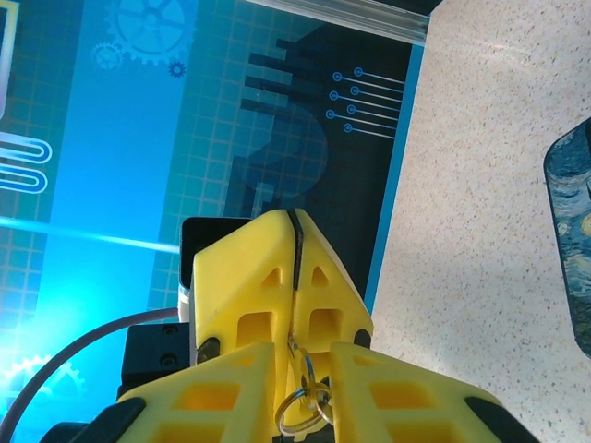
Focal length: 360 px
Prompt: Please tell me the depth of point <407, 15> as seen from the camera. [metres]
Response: 0.667m

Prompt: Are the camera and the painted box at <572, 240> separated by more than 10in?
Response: no

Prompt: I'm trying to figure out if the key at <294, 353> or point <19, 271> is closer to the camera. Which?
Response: the key at <294, 353>

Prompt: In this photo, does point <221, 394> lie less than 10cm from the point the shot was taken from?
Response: yes

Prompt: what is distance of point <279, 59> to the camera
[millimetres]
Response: 677mm

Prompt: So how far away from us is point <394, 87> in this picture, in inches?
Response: 27.9in

